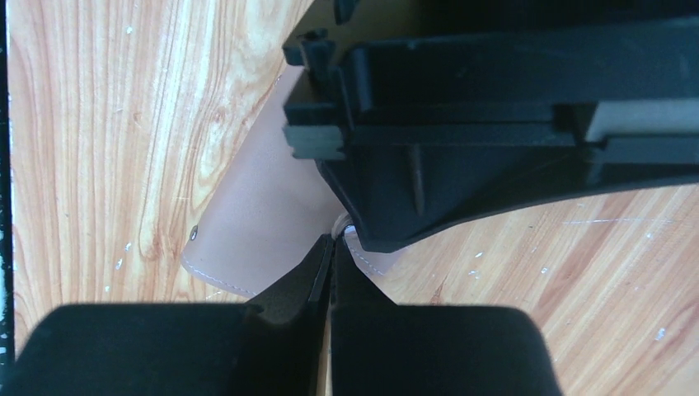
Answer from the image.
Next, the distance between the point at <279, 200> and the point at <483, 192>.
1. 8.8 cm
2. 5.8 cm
1
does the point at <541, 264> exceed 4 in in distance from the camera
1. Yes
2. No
1
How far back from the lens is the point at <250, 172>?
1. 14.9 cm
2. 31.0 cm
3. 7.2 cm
1
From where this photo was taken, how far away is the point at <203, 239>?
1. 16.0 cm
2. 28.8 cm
1
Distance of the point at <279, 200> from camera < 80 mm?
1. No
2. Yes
1
